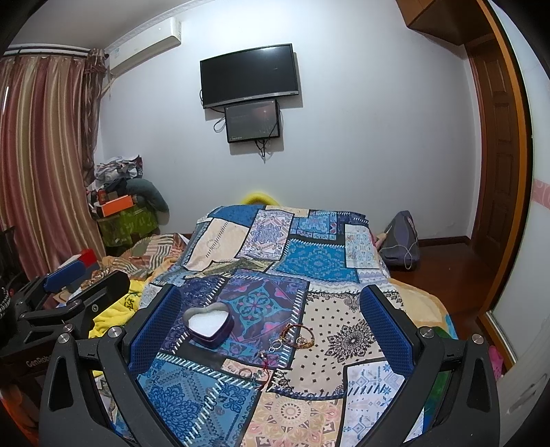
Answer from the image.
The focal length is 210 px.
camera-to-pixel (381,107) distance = 1.24 meters
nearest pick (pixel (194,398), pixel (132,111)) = Pixel (194,398)
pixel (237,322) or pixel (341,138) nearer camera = Pixel (237,322)
